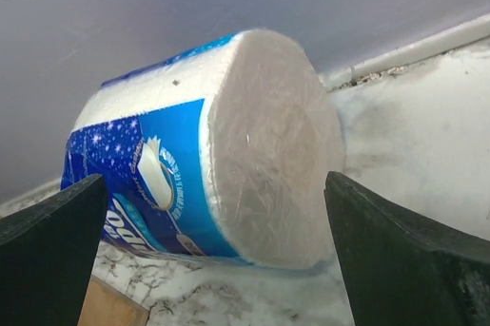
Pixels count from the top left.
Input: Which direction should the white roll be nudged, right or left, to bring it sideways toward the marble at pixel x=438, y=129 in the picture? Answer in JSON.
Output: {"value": "right"}
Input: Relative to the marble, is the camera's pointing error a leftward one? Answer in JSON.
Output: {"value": "yes"}
